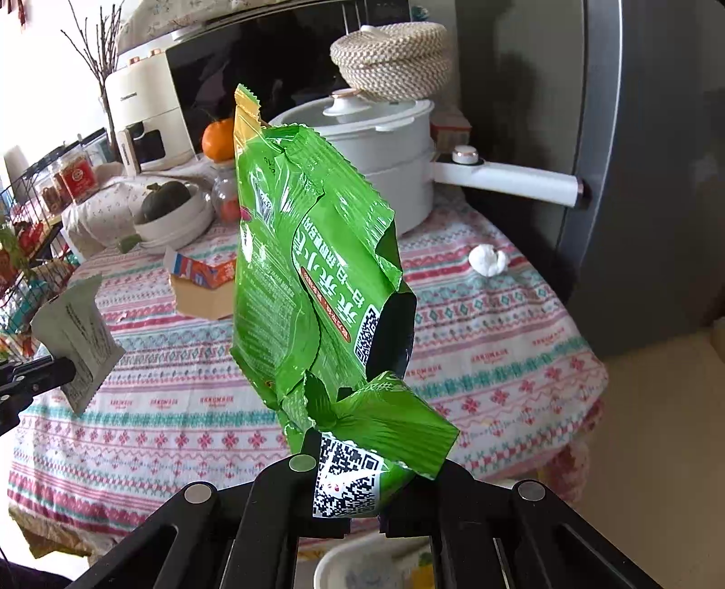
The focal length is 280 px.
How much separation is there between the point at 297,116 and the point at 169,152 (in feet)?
1.357

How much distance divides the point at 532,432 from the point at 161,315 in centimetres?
48.4

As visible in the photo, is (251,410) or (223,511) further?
(251,410)

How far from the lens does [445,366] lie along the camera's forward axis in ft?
0.896

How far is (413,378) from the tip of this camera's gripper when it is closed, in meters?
0.152

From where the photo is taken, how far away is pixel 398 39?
0.289m

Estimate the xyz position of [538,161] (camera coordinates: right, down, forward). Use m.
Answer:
(0.274, -0.217, 0.387)

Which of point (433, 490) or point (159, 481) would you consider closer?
point (433, 490)

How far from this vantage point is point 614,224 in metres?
0.337

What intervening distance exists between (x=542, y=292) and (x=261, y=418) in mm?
327

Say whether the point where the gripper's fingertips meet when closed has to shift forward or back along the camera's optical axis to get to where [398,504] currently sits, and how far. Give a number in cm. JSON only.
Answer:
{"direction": "back", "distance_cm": 6.1}

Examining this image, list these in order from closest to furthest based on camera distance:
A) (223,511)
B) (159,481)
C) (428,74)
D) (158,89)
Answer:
(223,511), (159,481), (428,74), (158,89)

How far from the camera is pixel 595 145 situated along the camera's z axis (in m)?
0.266

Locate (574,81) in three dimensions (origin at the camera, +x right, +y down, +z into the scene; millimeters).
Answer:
(271, -281, 249)

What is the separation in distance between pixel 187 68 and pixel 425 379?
2.124ft

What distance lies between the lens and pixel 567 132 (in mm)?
302

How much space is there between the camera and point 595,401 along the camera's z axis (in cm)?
20.8

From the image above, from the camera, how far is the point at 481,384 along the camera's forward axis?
25.4 cm

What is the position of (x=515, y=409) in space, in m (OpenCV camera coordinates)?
(0.132, 0.092, 0.230)

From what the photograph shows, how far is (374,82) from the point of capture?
1.101 feet

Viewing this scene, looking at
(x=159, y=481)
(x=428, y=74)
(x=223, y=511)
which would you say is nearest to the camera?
(x=223, y=511)

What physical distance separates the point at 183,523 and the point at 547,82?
1.749 feet

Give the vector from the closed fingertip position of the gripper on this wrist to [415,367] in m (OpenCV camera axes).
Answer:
(0.049, 0.024, 0.149)

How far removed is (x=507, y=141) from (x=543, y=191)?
0.201m

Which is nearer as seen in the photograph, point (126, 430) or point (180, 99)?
point (126, 430)

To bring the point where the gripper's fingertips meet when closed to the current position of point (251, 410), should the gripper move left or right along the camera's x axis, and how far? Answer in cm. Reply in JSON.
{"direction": "left", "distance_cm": 11.1}

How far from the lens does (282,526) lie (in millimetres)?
52
